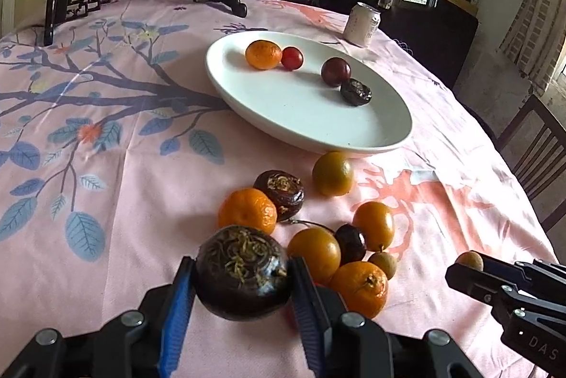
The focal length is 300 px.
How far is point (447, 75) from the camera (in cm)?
128.2
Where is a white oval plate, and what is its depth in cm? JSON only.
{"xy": [295, 108], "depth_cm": 31.5}
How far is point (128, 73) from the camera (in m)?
0.321
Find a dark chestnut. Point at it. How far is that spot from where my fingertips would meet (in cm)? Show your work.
Where the fingertips would meet: at (240, 265), depth ≈ 13.1 cm
Dark chestnut: at (240, 274), depth ≈ 10.6 cm
Forward = object depth - fingertip depth = 10.6 - 13.1 = -2.5 cm
Right of the fingertips ≈ 0.0 cm
Down from the fingertips ≈ -0.3 cm
Total distance = sqrt(forward^2 + right^2 + down^2) = sqrt((-2.5)^2 + 0.0^2 + (-0.3)^2) = 2.5 cm
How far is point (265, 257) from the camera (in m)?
0.112
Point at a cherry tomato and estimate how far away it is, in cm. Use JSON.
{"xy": [335, 71], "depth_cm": 34.9}
